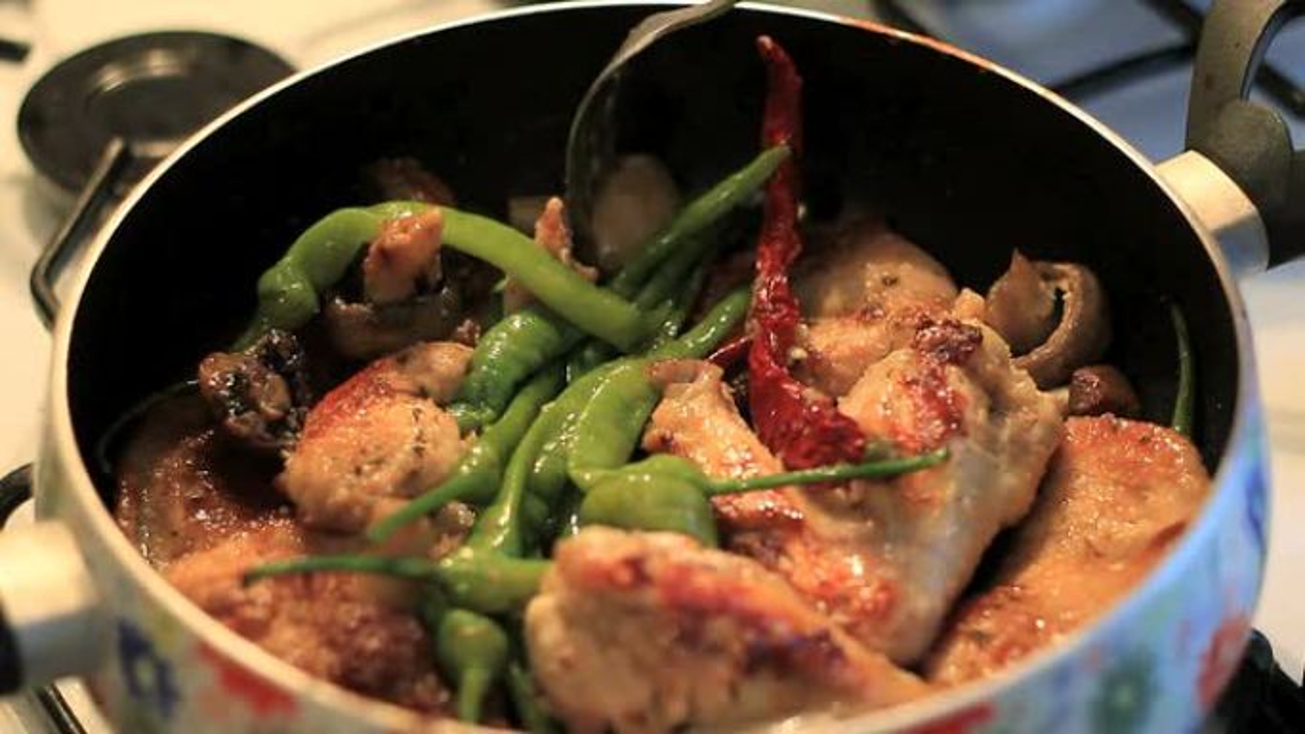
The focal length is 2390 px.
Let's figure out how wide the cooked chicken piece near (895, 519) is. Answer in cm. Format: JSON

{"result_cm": 5.7}

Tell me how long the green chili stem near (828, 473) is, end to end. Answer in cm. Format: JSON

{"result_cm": 4.9}

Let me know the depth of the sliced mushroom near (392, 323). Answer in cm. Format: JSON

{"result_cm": 55.0}

